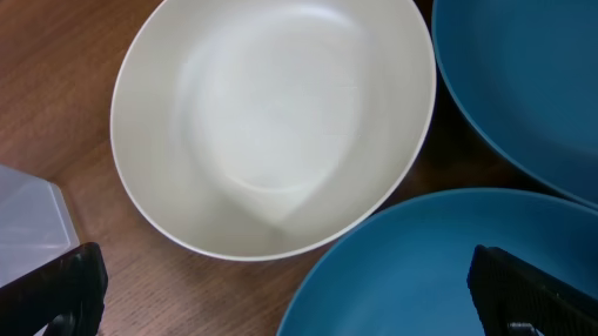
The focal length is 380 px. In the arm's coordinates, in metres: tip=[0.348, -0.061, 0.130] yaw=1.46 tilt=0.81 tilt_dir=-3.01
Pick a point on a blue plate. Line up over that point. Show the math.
Blue plate: at (385, 287)
Going straight down, the gripper lands at: (349, 263)
Gap right in the picture ~ 0.017 m
Gap up in the picture ~ -0.013 m
Picture right, in the arm's axes = (cos(yaw), sin(yaw)) = (cos(1.46), sin(1.46)) = (0.111, 0.994)
Picture up, in the arm's axes = (-sin(yaw), cos(yaw)) = (-0.994, 0.111)
Move = gap right * picture right + gap up * picture up = 0.017 * (0.111, 0.994) + (-0.013) * (-0.994, 0.111) = (0.015, 0.015) m
Goal = tip + move = (0.348, -0.061) + (0.015, 0.015) = (0.363, -0.046) m
Length of the move = sqrt(0.015**2 + 0.015**2) = 0.021 m
Already lined up (within 0.02 m)? 0.021 >= 0.02, so no
